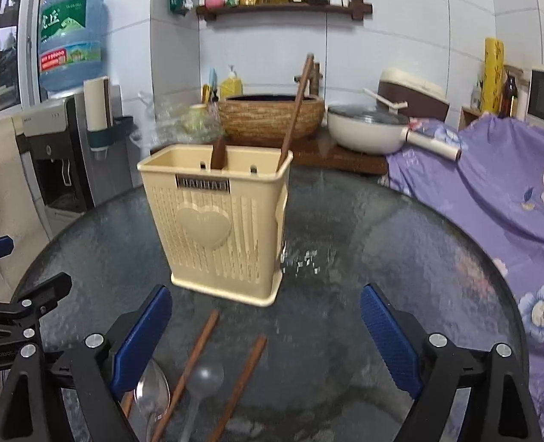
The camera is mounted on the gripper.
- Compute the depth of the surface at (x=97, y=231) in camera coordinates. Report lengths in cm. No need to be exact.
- About 40 cm.
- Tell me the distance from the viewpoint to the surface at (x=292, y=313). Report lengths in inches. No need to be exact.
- About 11 in.
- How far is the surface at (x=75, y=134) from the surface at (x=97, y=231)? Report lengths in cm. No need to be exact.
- About 48 cm.
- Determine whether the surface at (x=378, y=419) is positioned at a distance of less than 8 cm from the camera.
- No.
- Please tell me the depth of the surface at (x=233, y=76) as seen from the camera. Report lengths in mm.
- About 1044 mm.
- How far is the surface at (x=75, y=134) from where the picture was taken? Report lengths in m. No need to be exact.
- About 0.63 m.
